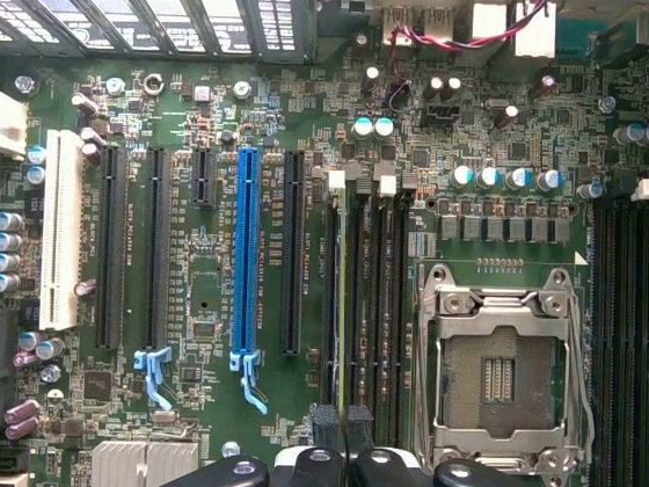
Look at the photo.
What depth would a depth sensor at the camera report for the spot at pixel (191,391) in cm? Digits only. 21
If I'm looking through this camera, how far away is the empty processor socket seen at (500,372) in cm? Digits only. 21
i need the depth for the spot at pixel (189,270)
(Unit: cm) Digits only. 21
How much distance separates the camera from the spot at pixel (261,361) in cm? Digits only. 21
From the camera, how far is the spot at pixel (631,161) in cm? Digits only. 22
Estimate the camera's range to the spot at pixel (425,435). (Unit: cm) Digits only. 21
Please estimate how far the empty processor socket seen at (500,372) lies from the spot at pixel (631,161). (Unit: cm) Digits only. 12
What's the camera depth reading for the spot at pixel (163,420) in cm? Digits only. 21
